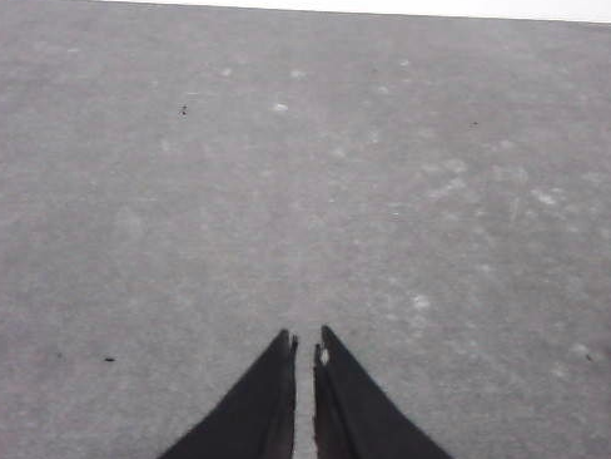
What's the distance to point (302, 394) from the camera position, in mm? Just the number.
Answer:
247
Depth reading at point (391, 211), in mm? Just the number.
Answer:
363
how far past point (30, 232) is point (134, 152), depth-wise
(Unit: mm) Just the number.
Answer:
78
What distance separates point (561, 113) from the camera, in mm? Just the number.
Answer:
500
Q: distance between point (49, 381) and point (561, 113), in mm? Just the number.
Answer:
452
